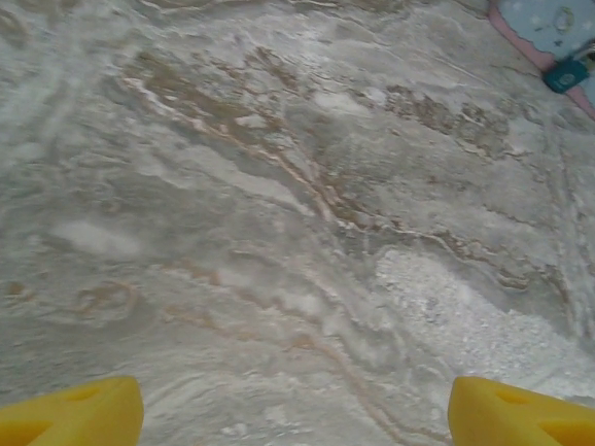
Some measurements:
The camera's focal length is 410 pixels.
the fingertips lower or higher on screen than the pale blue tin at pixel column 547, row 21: lower
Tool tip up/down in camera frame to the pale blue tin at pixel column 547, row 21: up
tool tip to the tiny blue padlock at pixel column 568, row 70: 40.5 cm
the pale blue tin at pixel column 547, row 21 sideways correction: right 21.4 cm
